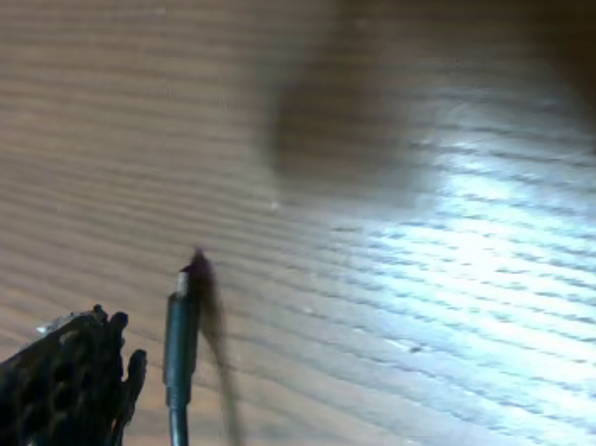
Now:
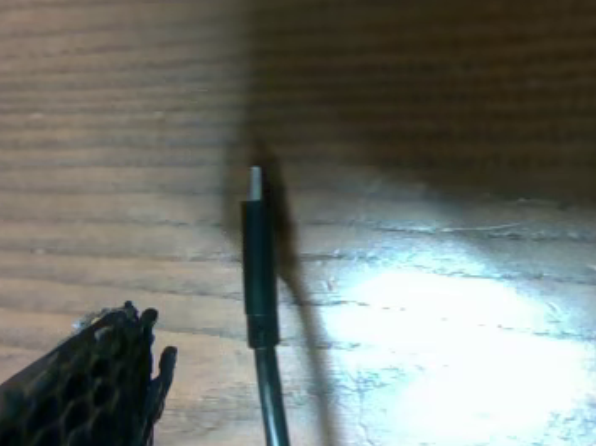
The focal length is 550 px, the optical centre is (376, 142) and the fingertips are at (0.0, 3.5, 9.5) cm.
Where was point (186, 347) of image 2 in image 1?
[157, 350]
